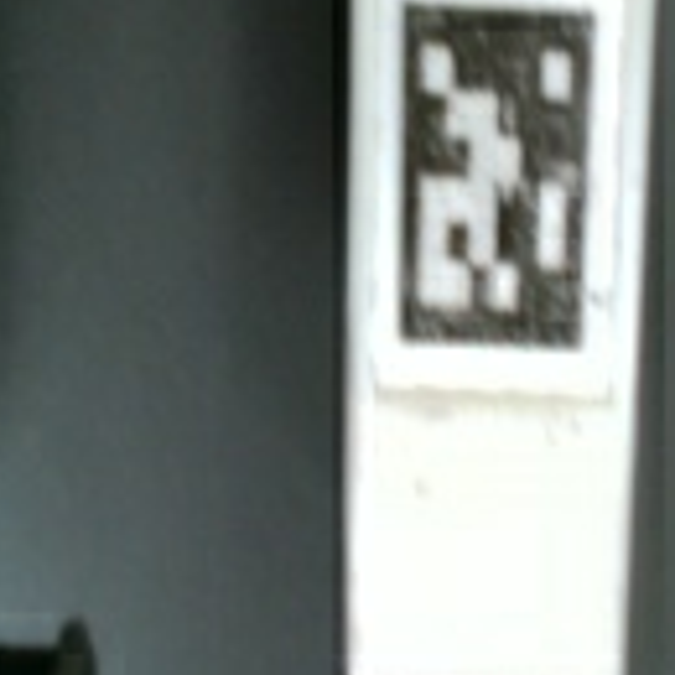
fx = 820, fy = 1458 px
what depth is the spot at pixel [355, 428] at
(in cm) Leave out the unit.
8.6
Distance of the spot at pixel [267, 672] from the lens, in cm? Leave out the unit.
12.3
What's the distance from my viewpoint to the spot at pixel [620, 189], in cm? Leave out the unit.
8.3
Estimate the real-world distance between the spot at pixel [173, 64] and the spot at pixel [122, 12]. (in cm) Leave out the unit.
0.8
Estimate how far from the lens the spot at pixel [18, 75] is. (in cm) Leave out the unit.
11.2
